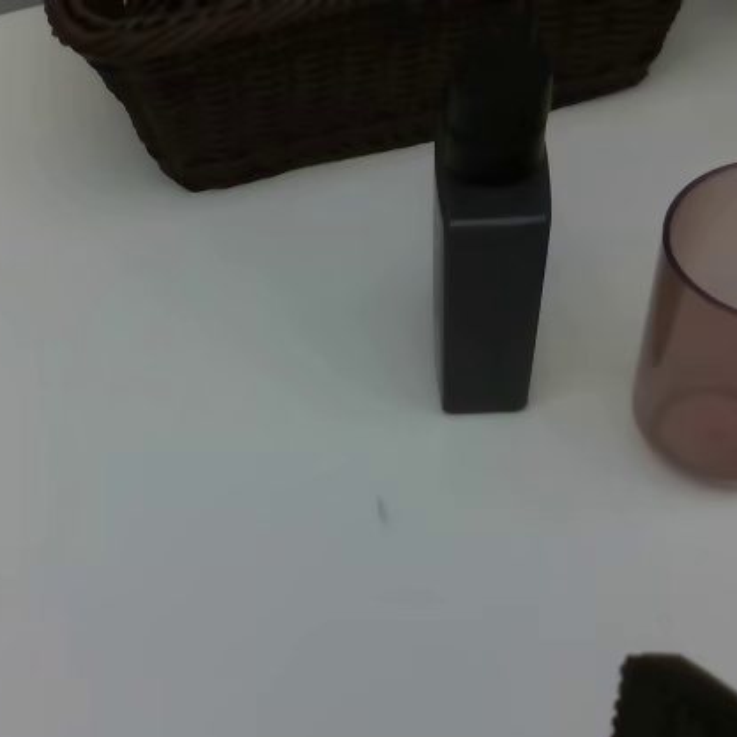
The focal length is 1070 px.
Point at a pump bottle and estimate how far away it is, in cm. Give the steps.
Position in the image: (495, 264)
Endpoints: (439, 206), (550, 206)
Apparent span = 550 − 439 = 111 px
Actual span ≈ 3.5 cm
Depth = focal length × actual span ÷ apparent span = 1070 × 3.5 ÷ 111 = 33.7 cm
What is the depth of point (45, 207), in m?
0.52
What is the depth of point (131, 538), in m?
0.41
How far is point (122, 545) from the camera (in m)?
0.41
